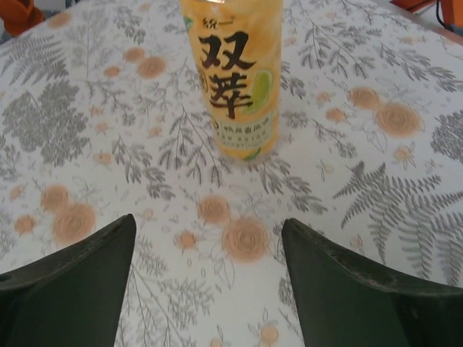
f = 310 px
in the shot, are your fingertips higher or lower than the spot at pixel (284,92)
In the shot, the fingertips appear lower than the spot at pixel (284,92).
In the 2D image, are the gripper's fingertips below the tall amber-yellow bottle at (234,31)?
Yes.
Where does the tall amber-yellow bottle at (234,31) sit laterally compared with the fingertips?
About 1.4cm right, I think.
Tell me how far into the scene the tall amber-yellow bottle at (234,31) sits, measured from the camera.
17.5cm, roughly.
